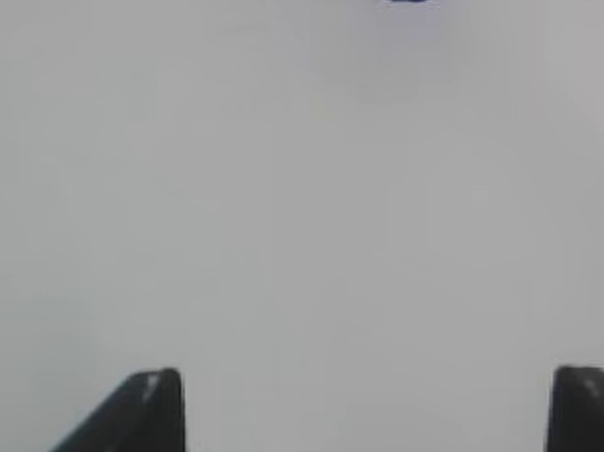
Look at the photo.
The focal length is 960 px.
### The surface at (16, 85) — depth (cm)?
49.8 centimeters

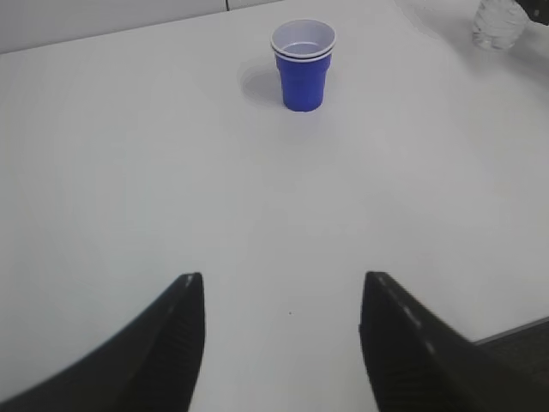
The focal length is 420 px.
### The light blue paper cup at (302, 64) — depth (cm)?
45.5 centimeters

